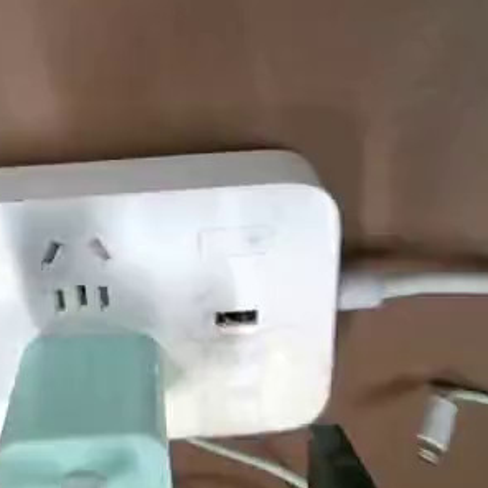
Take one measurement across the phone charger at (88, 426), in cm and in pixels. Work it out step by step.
Real span ≈ 3.9 cm
Opposite edges: (3, 431), (164, 423)
Span in pixels = sqrt((164 - 3)^2 + (431 - 423)^2) = 161 px
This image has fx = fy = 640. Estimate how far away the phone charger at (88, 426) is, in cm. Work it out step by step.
Depth = focal length * real span / span in pixels = 640 * 3.9 / 161 = 15.5 cm
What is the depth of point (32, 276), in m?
0.177
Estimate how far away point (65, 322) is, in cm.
18.4
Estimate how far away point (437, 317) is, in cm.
22.5
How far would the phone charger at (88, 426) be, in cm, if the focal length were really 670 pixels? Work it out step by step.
Depth = focal length * real span / span in pixels = 670 * 3.9 / 161 = 16.2 cm
